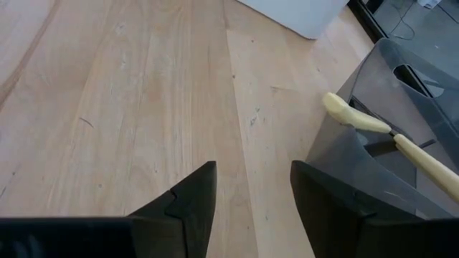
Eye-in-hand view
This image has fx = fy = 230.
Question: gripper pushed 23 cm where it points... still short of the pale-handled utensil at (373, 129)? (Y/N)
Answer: N

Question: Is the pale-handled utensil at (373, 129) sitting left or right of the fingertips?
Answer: right

